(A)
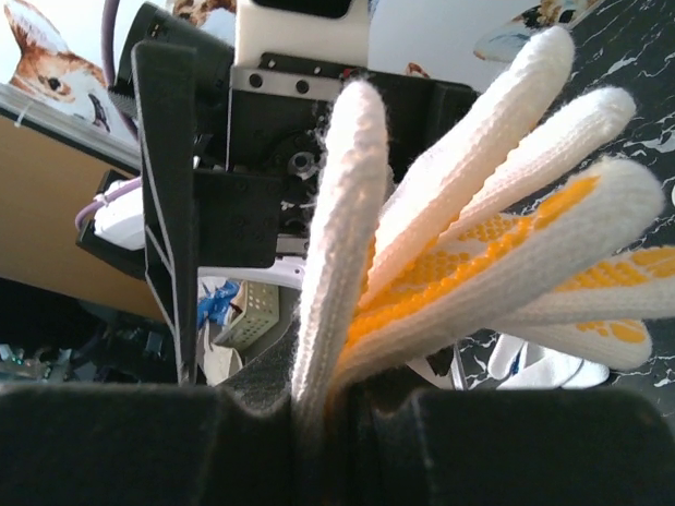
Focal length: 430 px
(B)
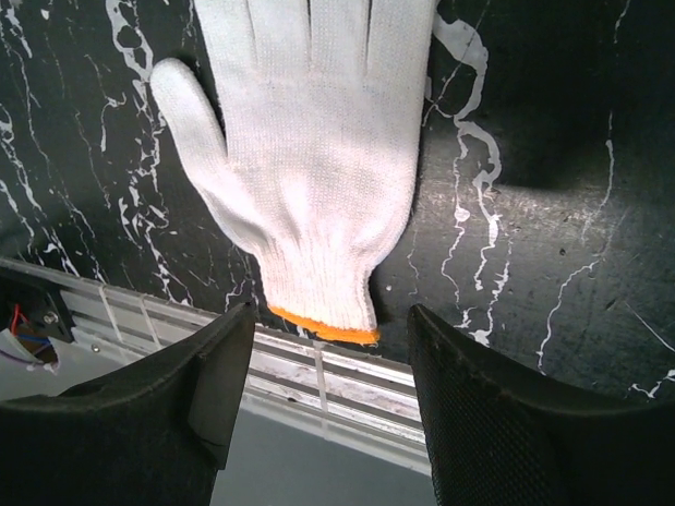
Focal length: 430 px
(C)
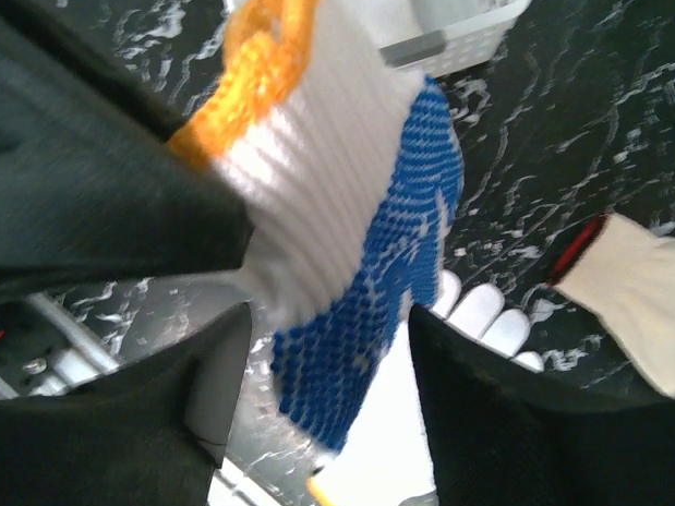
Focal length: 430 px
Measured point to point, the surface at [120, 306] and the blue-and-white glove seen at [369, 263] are 374 mm apart.
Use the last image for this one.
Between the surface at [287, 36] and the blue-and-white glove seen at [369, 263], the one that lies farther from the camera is the blue-and-white glove seen at [369, 263].
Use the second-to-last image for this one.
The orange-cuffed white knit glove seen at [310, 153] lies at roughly 208 mm from the camera.
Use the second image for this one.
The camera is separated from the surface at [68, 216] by 332 mm.
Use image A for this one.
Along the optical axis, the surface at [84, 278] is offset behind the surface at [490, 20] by 628 mm.
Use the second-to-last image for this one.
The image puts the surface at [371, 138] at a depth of 193 mm.
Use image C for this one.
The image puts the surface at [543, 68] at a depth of 369 mm.
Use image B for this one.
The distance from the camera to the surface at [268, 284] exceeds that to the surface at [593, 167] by 93 mm.
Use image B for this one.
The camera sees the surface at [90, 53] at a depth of 242 mm.
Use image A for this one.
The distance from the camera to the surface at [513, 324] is 83 mm.
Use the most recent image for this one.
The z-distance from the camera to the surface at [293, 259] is 79 mm.
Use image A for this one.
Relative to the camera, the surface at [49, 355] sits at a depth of 2393 mm.
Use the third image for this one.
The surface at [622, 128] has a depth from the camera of 353 mm.
